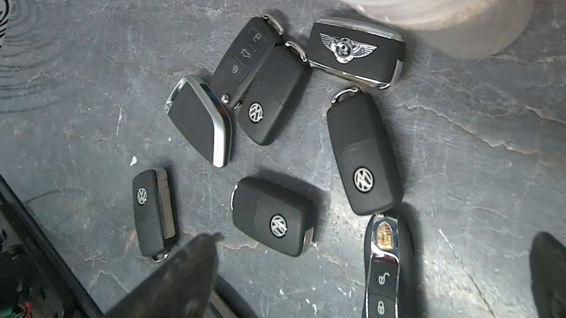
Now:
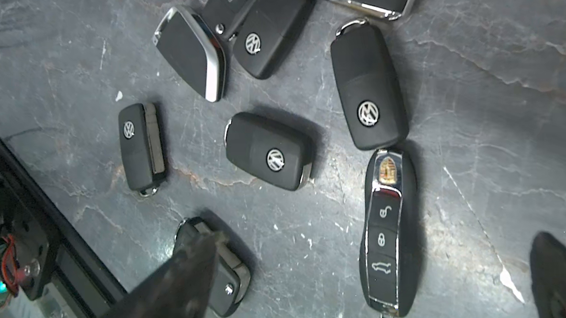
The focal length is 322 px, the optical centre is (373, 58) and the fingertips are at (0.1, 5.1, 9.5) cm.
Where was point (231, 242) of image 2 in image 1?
[238, 308]
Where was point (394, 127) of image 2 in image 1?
[388, 192]
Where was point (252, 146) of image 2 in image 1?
[256, 212]
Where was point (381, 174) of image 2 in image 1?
[379, 240]
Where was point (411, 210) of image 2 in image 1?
[408, 276]
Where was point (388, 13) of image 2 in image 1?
[377, 83]
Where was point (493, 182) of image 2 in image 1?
[487, 244]
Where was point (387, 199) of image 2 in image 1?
[385, 265]
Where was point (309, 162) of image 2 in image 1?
[311, 226]
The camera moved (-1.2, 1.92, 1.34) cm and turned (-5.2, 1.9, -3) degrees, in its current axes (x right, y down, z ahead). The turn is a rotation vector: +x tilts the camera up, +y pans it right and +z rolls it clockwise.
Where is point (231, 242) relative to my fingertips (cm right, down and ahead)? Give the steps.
Same point in image 1: (238, 308)
Lens distortion: small, but non-square pixels can throw off triangulation
Estimated depth ≈ 23.0 cm
Right of the camera ≈ -10.2 cm
Down from the camera ≈ 12.3 cm
Offset = (right, down, depth) − fingertips = (-10.2, 12.3, 23.0) − (0.1, 5.1, 9.5) = (-10.3, 7.2, 13.5) cm
Between the fingers? no
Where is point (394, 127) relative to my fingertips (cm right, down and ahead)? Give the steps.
Same point in image 1: (388, 192)
Lens distortion: small, but non-square pixels can throw off triangulation
Estimated depth ≈ 17.1 cm
Right of the camera ≈ 1.1 cm
Down from the camera ≈ 3.4 cm
Offset = (right, down, depth) − fingertips = (1.1, 3.4, 17.1) − (0.1, 5.1, 9.5) = (1.0, -1.7, 7.6) cm
Between the fingers? no
